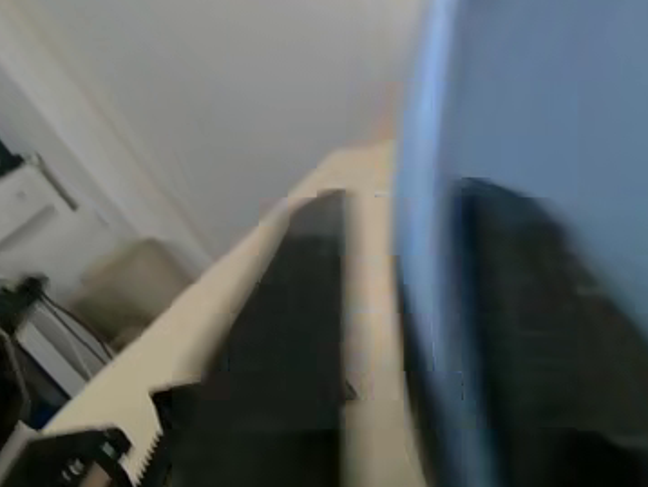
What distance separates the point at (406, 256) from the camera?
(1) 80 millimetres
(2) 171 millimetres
1

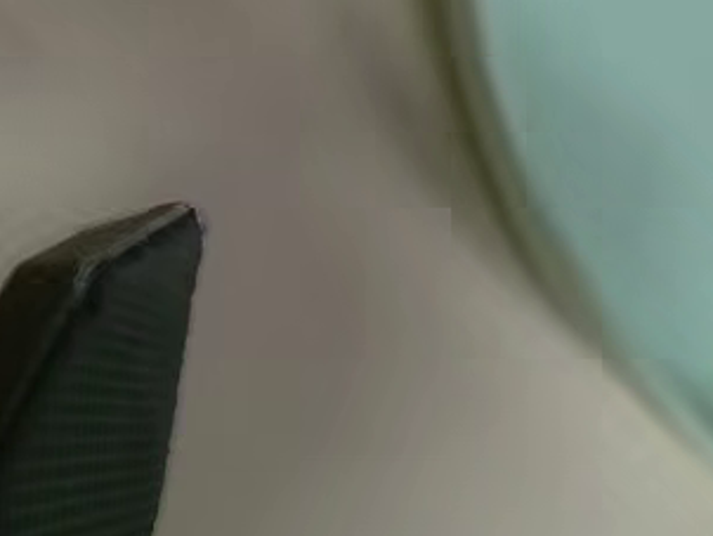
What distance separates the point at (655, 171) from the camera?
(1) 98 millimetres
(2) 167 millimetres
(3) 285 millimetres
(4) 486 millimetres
2

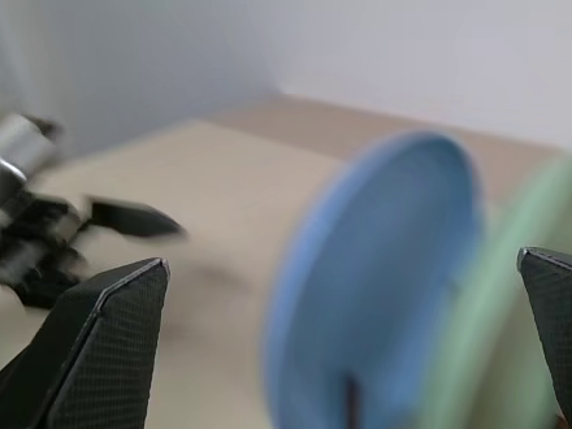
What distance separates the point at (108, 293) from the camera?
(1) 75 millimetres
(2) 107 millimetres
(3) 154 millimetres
1

